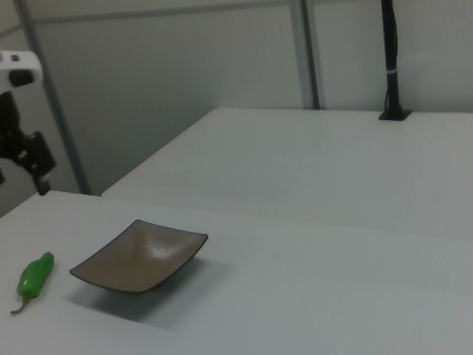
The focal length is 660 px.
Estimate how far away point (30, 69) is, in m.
0.912
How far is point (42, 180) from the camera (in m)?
1.002
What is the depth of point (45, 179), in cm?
100.8
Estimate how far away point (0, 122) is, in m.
0.936
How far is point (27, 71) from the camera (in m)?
0.912
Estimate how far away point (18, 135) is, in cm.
96.7
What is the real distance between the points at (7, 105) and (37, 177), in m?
0.117
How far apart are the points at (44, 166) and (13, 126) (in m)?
0.070
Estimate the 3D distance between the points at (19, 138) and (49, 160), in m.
0.052
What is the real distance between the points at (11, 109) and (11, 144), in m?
0.052
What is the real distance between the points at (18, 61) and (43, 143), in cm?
11.9
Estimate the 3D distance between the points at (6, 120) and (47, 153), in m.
0.073
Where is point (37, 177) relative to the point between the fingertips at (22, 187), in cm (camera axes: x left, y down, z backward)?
-3.9, -1.1, 4.5
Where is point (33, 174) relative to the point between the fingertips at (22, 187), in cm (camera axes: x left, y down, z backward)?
-3.6, -1.4, 5.5
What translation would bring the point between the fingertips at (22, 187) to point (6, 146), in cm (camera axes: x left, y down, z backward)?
-0.2, -5.2, 7.5
